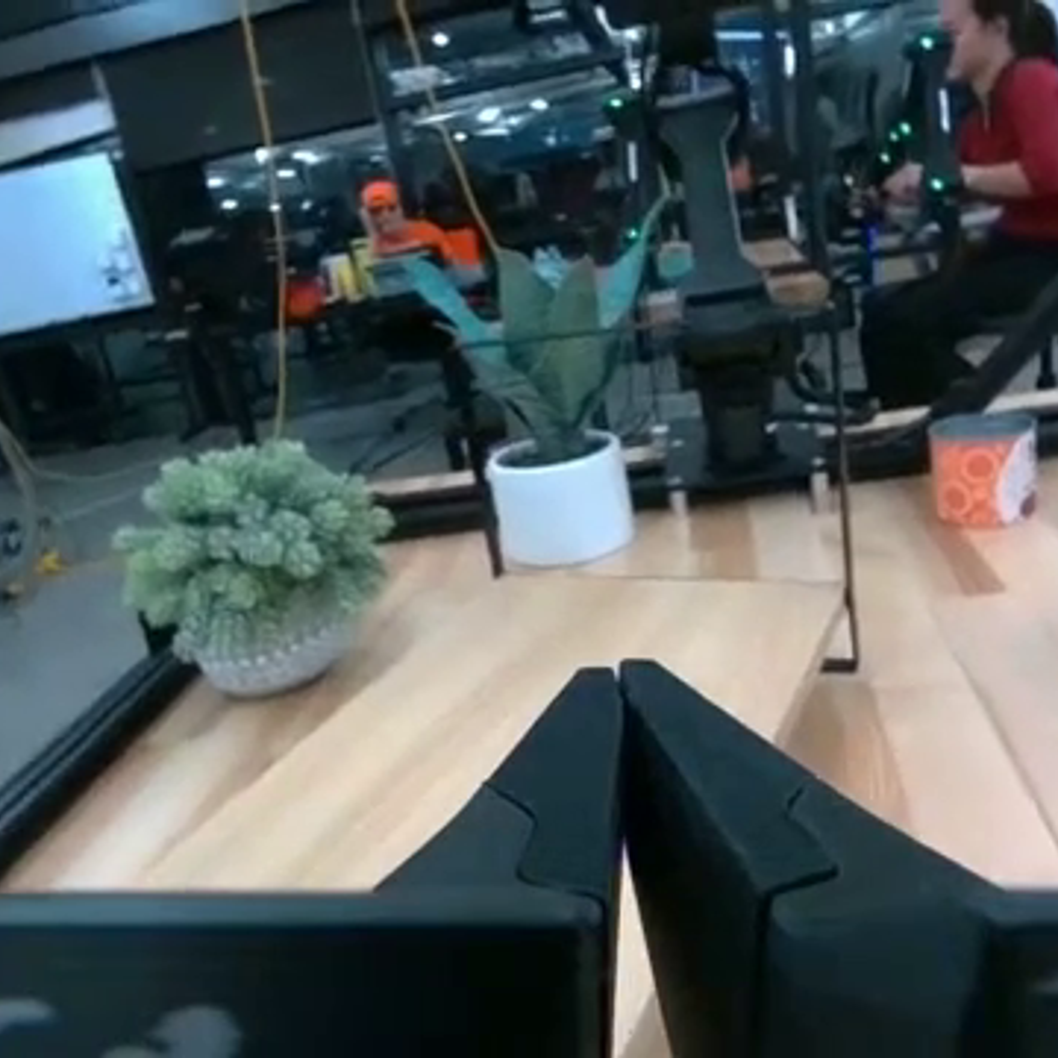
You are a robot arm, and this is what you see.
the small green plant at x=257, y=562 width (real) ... 14.4 centimeters.
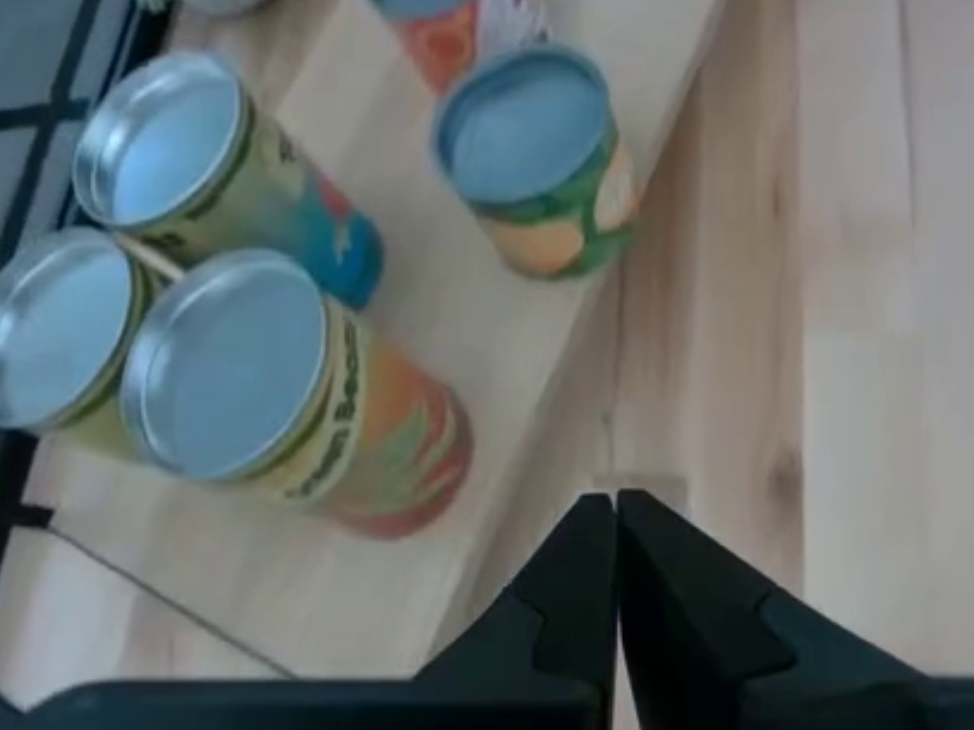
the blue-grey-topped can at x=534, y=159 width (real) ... 5.7 centimeters.
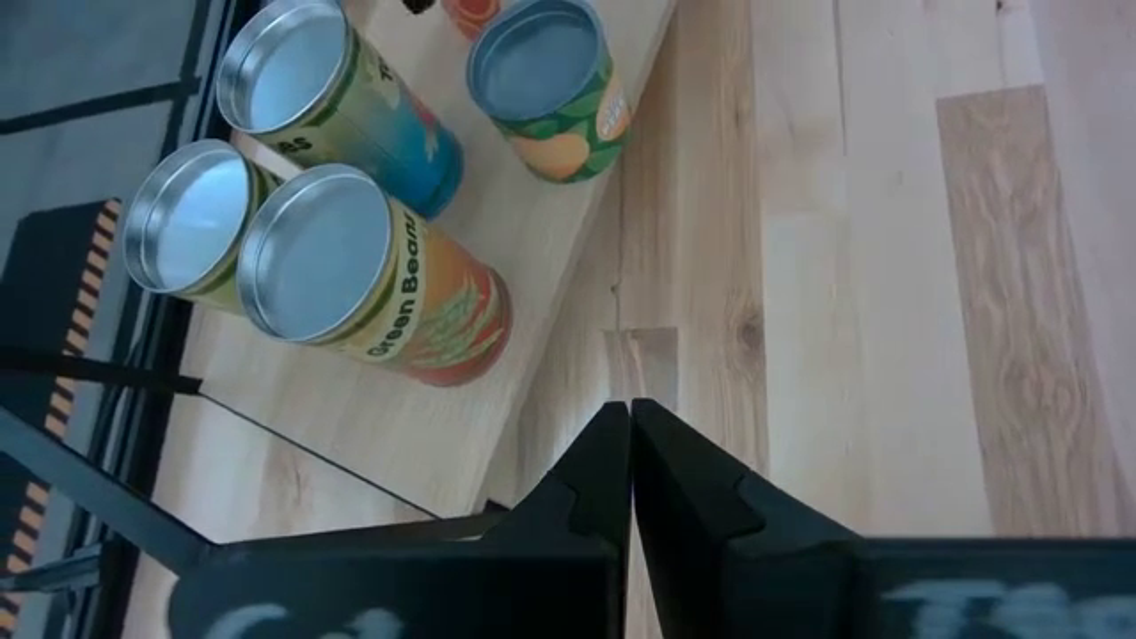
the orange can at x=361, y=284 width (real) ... 5.8 centimeters.
